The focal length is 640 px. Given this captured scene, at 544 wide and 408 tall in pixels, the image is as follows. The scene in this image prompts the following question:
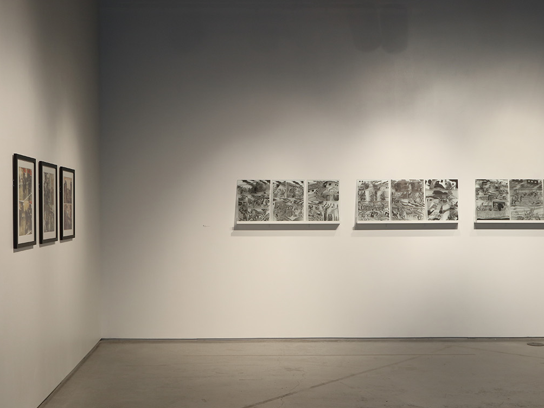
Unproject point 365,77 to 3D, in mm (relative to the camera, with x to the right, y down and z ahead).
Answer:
(1134, -1523, 7767)

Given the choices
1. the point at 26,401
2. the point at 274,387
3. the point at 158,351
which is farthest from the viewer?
the point at 158,351

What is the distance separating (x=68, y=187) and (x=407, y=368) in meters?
3.71

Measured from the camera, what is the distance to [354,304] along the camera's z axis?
7.67 metres

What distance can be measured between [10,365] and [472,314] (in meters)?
5.37

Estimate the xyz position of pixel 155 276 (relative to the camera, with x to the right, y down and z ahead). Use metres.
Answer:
(-1.39, 0.87, 7.63)

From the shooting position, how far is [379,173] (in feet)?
25.4

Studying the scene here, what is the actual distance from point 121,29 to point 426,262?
15.1 feet

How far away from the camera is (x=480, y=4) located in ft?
25.5

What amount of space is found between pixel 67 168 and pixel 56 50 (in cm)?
106

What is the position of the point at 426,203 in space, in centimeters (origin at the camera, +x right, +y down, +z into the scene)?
(185, 0, 770)

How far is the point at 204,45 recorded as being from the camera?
772cm

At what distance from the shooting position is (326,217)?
25.2ft

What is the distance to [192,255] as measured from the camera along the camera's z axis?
25.1 ft

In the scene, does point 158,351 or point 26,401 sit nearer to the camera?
point 26,401

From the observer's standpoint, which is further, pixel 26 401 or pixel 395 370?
pixel 395 370

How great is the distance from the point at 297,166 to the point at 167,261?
1.93 m

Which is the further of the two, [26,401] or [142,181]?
[142,181]

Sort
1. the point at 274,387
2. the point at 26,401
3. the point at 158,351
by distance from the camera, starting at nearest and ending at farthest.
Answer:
the point at 26,401
the point at 274,387
the point at 158,351

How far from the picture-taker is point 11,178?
14.3 feet

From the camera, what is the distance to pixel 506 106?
7.76 metres

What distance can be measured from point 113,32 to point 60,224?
305 cm

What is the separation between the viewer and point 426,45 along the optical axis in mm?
7776
